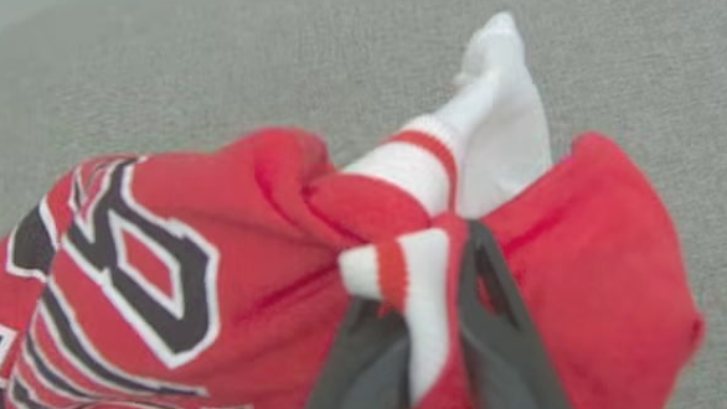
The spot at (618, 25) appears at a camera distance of 29.9 cm.
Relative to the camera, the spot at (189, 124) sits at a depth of 33.0 cm.
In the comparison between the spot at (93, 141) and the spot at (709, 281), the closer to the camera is the spot at (709, 281).
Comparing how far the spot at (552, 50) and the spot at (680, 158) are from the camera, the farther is the spot at (552, 50).
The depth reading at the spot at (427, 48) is 31.7 cm.
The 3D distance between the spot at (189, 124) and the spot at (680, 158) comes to 24.3 cm.
